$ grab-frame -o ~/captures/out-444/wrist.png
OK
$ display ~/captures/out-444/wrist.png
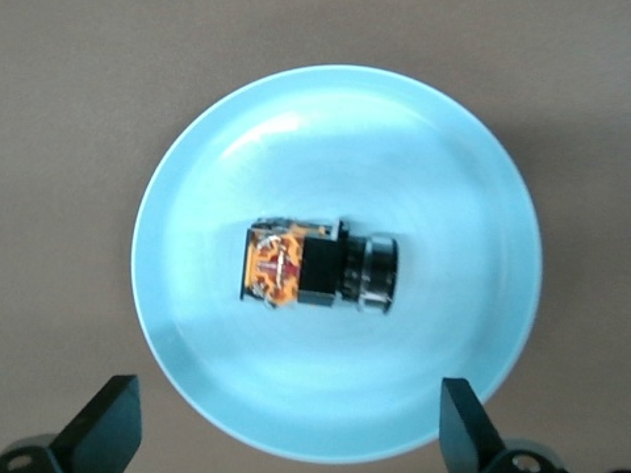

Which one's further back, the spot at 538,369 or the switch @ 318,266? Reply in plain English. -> Probably the spot at 538,369.
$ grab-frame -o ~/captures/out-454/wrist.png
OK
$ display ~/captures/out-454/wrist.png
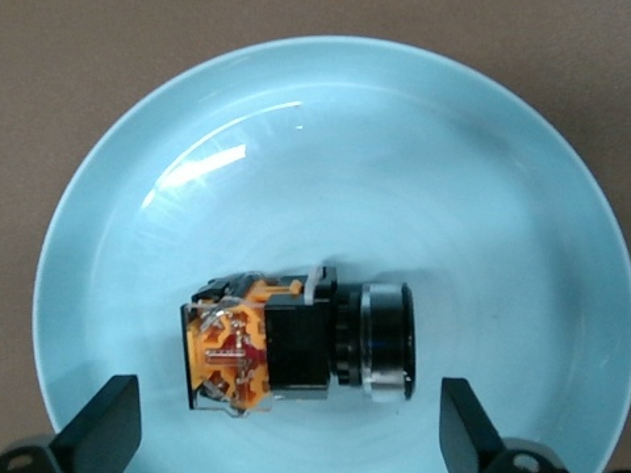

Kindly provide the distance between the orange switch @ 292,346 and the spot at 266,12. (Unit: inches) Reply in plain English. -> My estimate is 4.1in.
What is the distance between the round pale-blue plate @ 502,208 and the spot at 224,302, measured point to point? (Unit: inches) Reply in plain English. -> Roughly 3.5in.
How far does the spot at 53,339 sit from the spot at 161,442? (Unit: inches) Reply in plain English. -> Around 2.0in, point to point.
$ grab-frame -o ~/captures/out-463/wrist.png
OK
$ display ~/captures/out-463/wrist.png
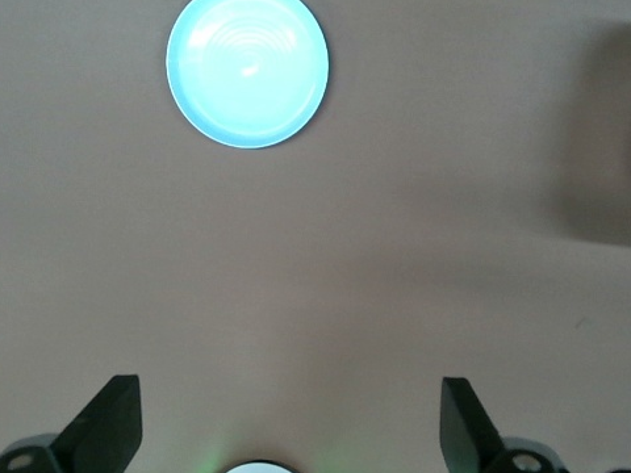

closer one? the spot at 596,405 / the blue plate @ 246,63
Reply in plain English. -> The nearer one is the blue plate @ 246,63.
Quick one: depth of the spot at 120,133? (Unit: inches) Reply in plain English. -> Approximately 24.2in.
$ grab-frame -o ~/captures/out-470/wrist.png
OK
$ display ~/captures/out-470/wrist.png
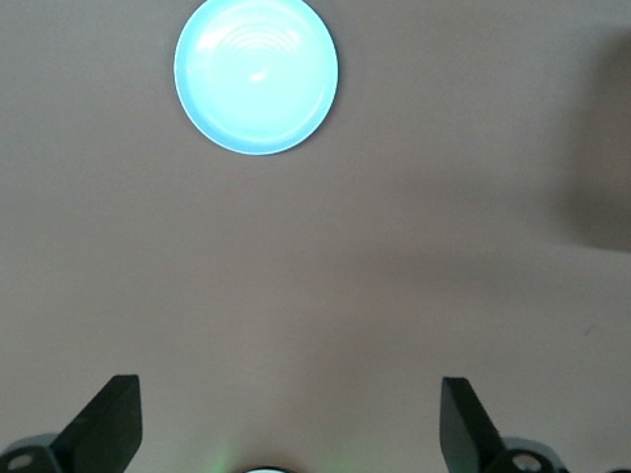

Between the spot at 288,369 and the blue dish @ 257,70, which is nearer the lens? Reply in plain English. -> The blue dish @ 257,70 is in front.
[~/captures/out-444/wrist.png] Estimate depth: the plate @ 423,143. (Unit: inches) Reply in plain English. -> The plate @ 423,143 sits about 9.0in away.
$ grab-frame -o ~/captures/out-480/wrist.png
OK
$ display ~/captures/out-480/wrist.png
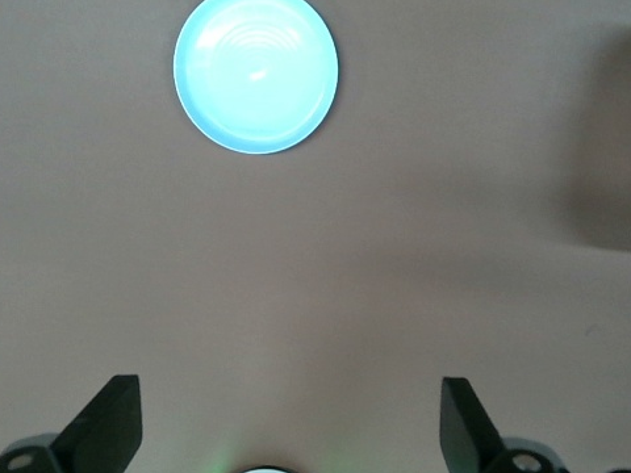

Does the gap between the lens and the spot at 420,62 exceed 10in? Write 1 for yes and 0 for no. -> 1
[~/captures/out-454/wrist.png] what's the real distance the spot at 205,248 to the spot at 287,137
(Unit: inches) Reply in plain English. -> Best guess: 1.8in.
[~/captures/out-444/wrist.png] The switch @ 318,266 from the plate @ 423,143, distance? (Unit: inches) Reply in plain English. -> About 2.9in apart.
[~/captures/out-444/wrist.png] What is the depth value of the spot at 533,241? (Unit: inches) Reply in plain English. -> Approximately 8.8in.
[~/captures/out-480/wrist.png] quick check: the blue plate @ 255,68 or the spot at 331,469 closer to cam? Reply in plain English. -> Going with the blue plate @ 255,68.
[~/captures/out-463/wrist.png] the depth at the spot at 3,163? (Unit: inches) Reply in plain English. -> 25.0in, roughly.
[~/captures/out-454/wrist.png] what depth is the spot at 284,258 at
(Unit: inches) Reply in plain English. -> Maybe 6.6in.
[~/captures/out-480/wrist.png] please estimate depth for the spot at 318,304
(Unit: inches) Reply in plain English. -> It's roughly 25.8in from the lens.
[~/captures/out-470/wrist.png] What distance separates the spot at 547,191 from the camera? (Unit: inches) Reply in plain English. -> It's about 23.7in away.
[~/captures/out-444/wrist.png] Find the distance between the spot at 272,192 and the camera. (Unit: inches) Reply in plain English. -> 9.4in.
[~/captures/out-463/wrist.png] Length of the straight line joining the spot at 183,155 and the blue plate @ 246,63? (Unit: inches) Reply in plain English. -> That's roughly 5.3in.
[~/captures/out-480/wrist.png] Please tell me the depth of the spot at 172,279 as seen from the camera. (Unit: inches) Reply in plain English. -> Looks like 25.8in.
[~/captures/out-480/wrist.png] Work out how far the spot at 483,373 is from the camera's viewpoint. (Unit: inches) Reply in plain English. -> 26.4in, roughly.
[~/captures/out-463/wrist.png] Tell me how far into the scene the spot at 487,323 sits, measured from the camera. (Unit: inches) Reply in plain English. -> I'd say 25.8in.
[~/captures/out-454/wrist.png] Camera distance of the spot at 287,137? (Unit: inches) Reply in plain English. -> Maybe 6.3in.
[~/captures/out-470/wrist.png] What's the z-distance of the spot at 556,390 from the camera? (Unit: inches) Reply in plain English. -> Roughly 26.5in.
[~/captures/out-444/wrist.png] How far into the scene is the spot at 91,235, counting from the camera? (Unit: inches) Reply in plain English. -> Depth: 9.8in.
